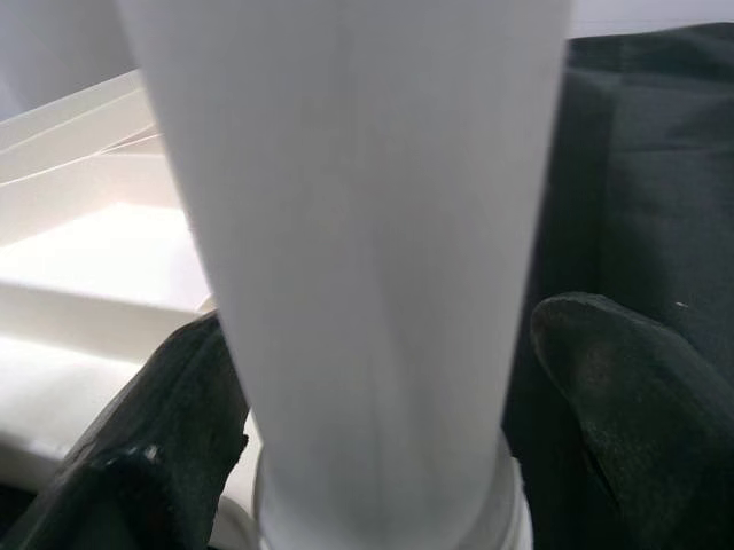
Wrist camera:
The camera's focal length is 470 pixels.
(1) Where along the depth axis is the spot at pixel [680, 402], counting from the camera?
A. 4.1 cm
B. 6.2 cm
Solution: B. 6.2 cm
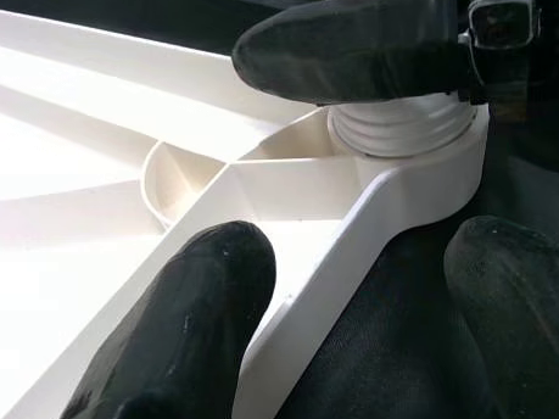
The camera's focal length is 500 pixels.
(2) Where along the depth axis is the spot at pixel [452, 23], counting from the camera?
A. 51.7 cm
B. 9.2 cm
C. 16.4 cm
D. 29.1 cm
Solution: B. 9.2 cm
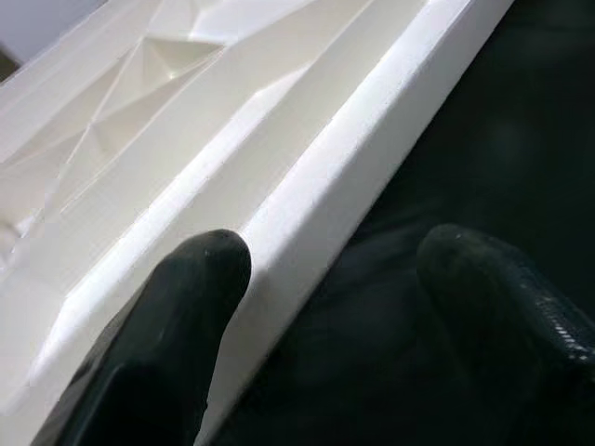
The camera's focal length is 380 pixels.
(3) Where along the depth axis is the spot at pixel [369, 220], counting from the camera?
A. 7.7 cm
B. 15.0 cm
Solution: B. 15.0 cm
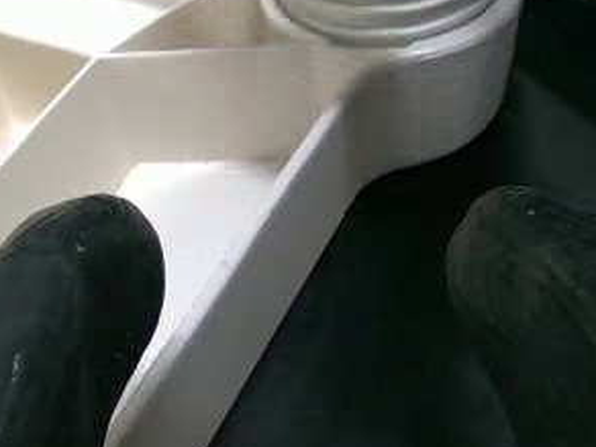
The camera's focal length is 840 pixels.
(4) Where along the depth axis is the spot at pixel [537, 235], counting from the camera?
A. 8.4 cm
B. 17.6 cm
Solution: A. 8.4 cm
